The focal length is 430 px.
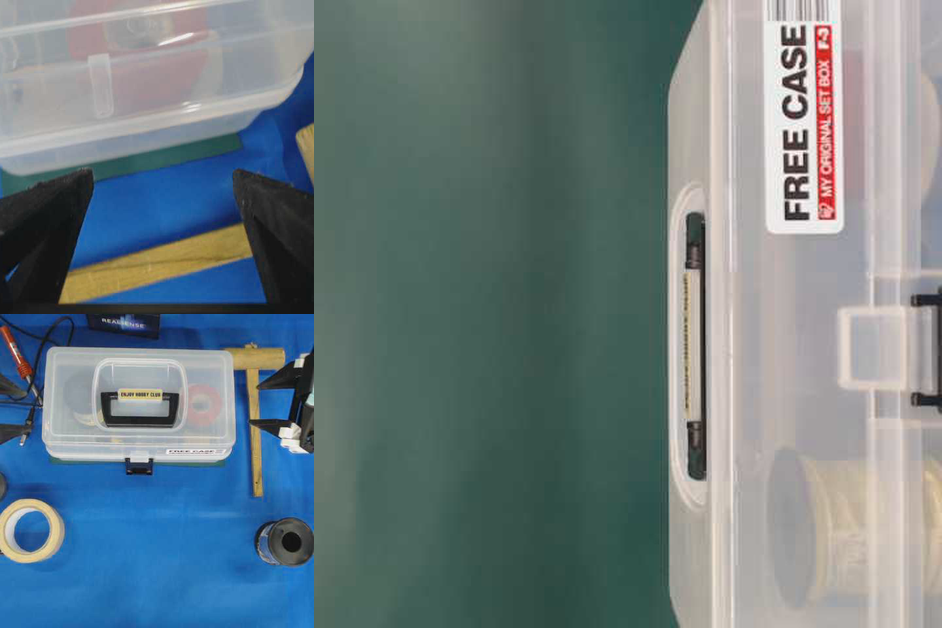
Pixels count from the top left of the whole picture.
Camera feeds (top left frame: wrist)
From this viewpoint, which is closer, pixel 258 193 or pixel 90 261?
pixel 258 193

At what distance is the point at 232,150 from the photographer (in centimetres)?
30.8

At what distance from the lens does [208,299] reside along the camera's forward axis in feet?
0.900

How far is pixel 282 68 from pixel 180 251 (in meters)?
0.127

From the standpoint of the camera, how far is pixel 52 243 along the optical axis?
130 millimetres

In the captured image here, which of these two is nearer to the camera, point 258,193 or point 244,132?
point 258,193

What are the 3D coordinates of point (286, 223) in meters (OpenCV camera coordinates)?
(0.034, 0.018, 0.111)

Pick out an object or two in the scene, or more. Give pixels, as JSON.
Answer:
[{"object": "box", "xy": [124, 77]}]

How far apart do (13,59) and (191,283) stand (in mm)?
178

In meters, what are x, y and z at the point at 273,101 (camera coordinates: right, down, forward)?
(0.070, -0.033, 0.255)

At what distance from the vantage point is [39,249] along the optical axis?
12.7 cm

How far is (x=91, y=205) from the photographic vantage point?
0.954 feet

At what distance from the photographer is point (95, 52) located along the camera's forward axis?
18.2cm

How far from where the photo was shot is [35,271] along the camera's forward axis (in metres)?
0.122

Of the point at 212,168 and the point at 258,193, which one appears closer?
the point at 258,193

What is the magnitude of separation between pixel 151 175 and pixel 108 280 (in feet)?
0.256

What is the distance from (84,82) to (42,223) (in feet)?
0.326

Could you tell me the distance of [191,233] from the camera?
0.946ft
